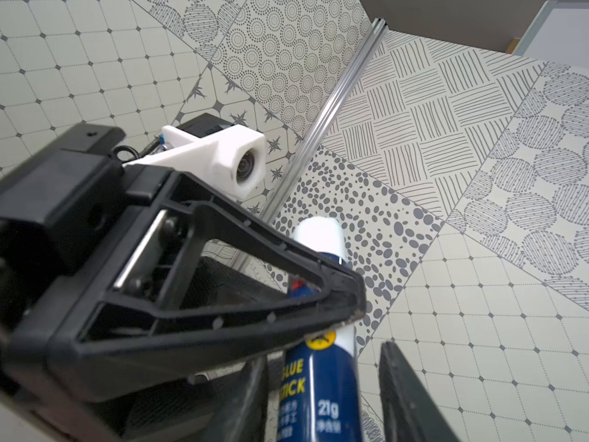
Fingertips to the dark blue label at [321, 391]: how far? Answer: Estimated at 13 millimetres.
